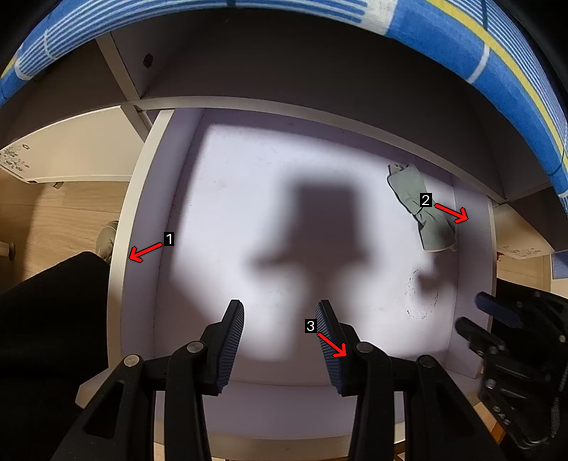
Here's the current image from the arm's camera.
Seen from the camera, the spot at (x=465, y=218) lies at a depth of 254 mm.
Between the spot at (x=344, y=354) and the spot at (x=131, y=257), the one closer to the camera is the spot at (x=344, y=354).
